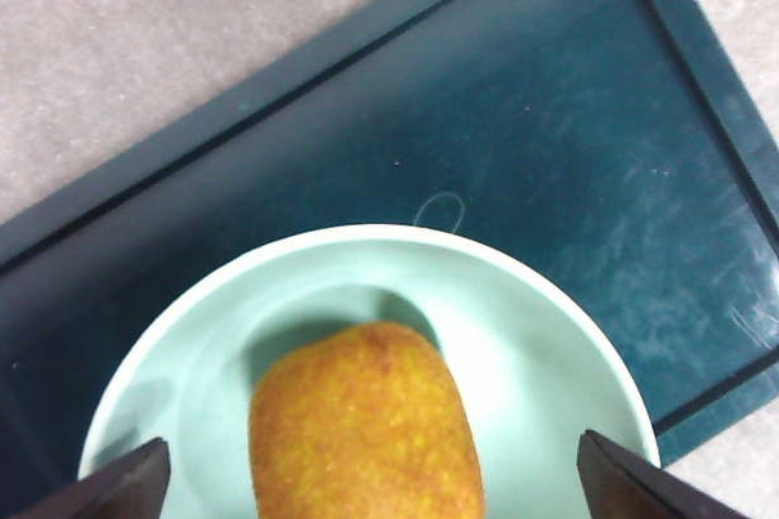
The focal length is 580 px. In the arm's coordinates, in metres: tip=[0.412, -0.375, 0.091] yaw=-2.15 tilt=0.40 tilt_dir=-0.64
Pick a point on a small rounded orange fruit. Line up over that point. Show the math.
Small rounded orange fruit: pixel (365, 462)
Where the gripper would land: (380, 443)
Gap right in the picture ≈ -0.003 m
Gap up in the picture ≈ -0.004 m
Picture right, in the arm's axes = (cos(yaw), sin(yaw)) = (cos(-2.15), sin(-2.15)) = (-0.547, -0.837)
Picture up, in the arm's axes = (-sin(yaw), cos(yaw)) = (0.837, -0.547)
Move = gap right · picture right + gap up · picture up = -0.003 · (-0.547, -0.837) + (-0.004) · (0.837, -0.547) = (-0.002, 0.005) m
New position = tip + move = (0.412, -0.375) + (-0.002, 0.005) = (0.410, -0.370) m
Length of the move = √((-0.002)² + 0.005²) = 0.005 m
Lined up already (within 0.02 m)? 0.005 < 0.02, so yes
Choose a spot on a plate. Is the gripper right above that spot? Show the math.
Plate: pixel (540, 376)
Where the gripper would land: (380, 443)
Gap right in the picture ≈ 0.045 m
Gap up in the picture ≈ 0.013 m
Picture right, in the arm's axes = (cos(yaw), sin(yaw)) = (cos(-2.15), sin(-2.15)) = (-0.547, -0.837)
Picture up, in the arm's axes = (-sin(yaw), cos(yaw)) = (0.837, -0.547)
Move = gap right · picture right + gap up · picture up = 0.045 · (-0.547, -0.837) + 0.013 · (0.837, -0.547) = (-0.014, -0.045) m
New position = tip + move = (0.412, -0.375) + (-0.014, -0.045) = (0.398, -0.420) m
Length of the move = √((-0.014)² + (-0.045)²) = 0.047 m
Lined up (within 0.02 m)? 0.047 ≥ 0.02, so no
